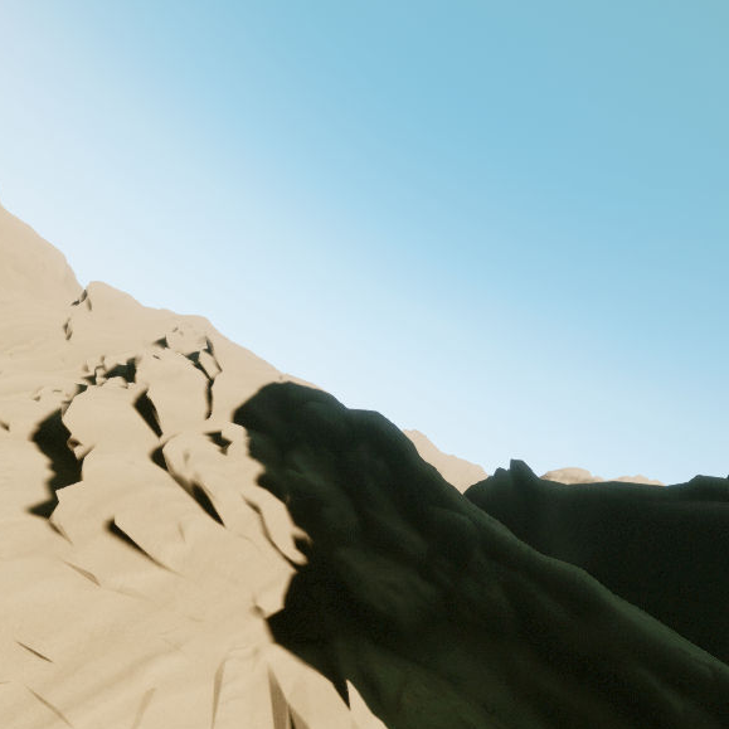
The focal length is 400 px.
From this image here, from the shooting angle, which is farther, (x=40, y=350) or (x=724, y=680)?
(x=40, y=350)

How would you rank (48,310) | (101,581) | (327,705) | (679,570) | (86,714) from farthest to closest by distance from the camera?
(48,310), (679,570), (101,581), (327,705), (86,714)

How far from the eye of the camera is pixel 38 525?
562 cm

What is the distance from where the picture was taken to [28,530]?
5.52 metres

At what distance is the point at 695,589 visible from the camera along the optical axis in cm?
1232

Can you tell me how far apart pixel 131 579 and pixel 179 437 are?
2.68 metres

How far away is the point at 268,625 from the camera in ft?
21.1

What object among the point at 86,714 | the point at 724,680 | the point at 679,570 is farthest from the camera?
the point at 679,570

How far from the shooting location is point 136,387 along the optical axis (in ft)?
28.9

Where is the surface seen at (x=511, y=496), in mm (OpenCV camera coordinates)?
(8936, 8025, 24134)

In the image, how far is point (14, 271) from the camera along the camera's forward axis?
136 ft

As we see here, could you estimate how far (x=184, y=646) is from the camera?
17.6ft

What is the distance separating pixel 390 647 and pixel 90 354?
1264 cm

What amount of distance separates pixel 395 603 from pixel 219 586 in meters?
2.82

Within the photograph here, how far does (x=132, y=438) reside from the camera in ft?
24.9

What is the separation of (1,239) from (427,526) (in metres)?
51.3

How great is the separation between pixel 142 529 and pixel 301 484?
2607 millimetres

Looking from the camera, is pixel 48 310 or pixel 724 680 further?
pixel 48 310

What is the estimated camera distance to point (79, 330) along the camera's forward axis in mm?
14243

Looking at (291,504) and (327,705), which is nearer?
(327,705)

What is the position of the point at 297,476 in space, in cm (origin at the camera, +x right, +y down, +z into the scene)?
(-125, 214, 771)

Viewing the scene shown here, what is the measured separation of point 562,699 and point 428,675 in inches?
100.0

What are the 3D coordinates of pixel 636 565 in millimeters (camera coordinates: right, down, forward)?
(9234, 6849, 13428)
